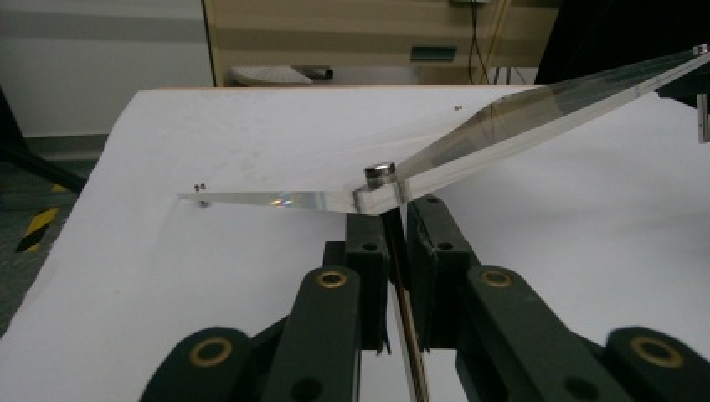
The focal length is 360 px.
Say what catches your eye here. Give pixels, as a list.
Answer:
- small round metal stud (379, 173)

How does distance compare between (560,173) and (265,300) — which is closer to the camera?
(265,300)

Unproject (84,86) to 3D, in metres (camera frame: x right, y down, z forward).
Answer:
(-0.895, -0.380, 1.191)

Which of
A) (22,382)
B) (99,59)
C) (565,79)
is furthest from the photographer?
(565,79)

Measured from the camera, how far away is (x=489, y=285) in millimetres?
69

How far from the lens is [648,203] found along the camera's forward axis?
33.3 cm

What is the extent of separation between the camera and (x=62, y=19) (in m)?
1.075

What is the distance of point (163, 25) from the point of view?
3.839 ft

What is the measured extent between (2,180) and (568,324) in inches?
65.69

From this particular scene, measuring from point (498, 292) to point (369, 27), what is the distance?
1503mm

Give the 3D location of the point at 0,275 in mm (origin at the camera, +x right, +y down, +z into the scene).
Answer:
(-918, 192, 937)

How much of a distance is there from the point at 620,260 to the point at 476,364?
0.857ft

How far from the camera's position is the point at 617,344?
57 millimetres

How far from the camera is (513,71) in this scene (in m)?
1.731

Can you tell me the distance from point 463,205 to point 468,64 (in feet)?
4.859

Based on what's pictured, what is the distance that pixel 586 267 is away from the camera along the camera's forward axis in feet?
0.844

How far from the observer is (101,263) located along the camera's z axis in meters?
0.221

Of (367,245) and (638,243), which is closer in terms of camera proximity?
(367,245)
